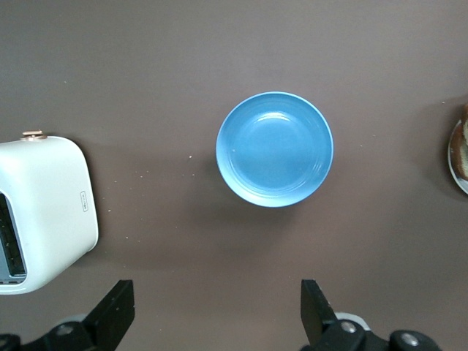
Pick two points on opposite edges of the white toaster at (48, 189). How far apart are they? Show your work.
Real span: about 23.9 cm
Edge pixels: (48, 137), (48, 281)
Span in the image = 281 - 137 = 144 px
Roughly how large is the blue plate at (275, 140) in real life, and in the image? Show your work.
Real span: about 19.8 cm
Edge pixels: (216, 149), (333, 149)
Span in the image = 333 - 216 = 117 px
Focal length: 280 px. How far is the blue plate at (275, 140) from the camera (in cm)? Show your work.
Depth = focal length * real span / span in the image = 280 * 19.8 / 117 = 47.4 cm
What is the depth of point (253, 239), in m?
0.55
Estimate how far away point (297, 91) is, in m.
0.48
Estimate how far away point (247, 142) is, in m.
0.50
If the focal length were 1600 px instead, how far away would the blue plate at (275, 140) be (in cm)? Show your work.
Depth = focal length * real span / span in the image = 1600 * 19.8 / 117 = 270.8 cm
